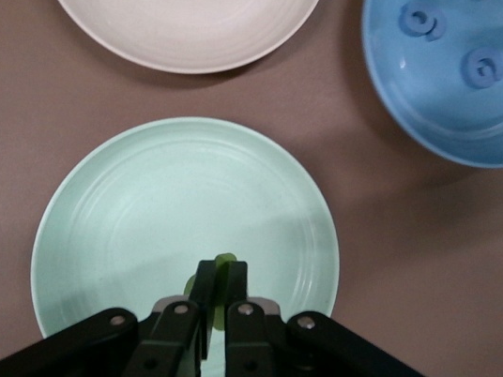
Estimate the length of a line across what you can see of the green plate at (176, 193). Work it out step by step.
Physical span ≈ 18.5 cm
Edges: (38, 231), (328, 212)
Apparent span = √((328 − 38)² + (231 − 212)²) = 291 px
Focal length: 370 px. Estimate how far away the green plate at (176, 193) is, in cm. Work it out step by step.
Distance from the camera = focal length × physical span ÷ apparent span = 370 × 18.5 ÷ 291 = 23.5 cm
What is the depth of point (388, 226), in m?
0.279
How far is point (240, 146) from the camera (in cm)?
25.2
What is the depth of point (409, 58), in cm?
28.2
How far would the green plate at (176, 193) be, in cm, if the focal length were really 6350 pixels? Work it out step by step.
Distance from the camera = focal length × physical span ÷ apparent span = 6350 × 18.5 ÷ 291 = 403.7 cm
